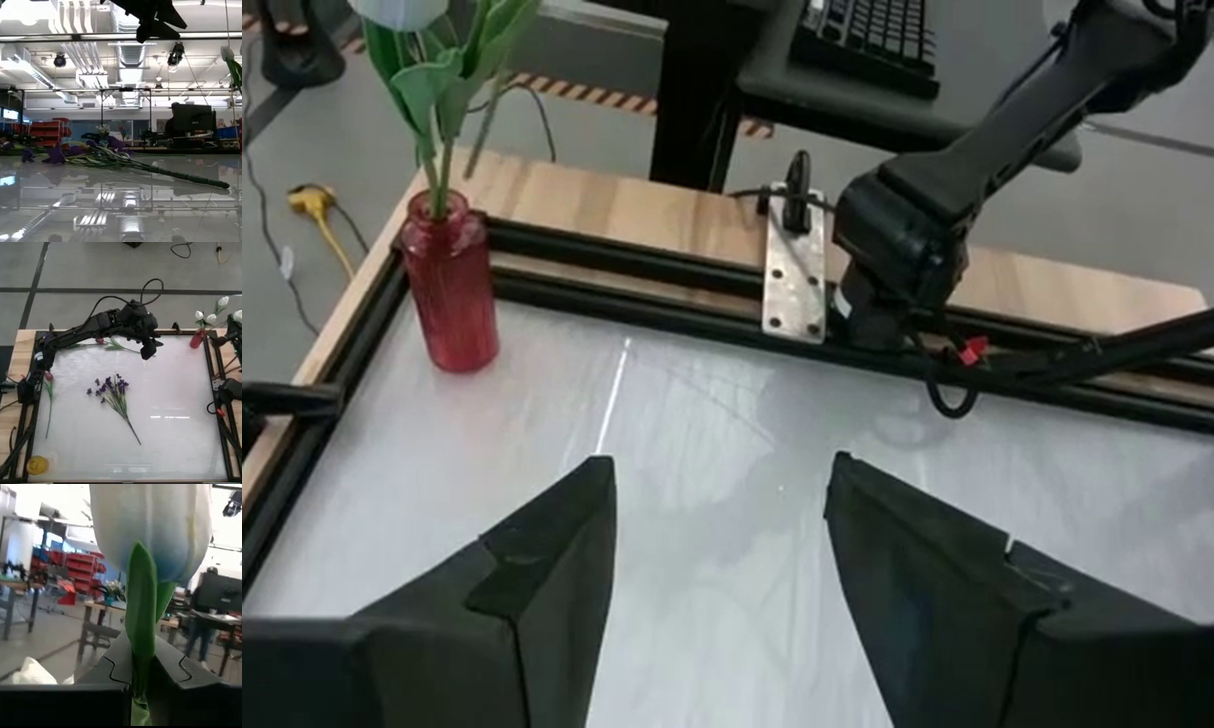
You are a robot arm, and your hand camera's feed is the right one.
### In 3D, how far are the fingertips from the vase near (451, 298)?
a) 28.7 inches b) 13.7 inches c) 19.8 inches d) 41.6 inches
b

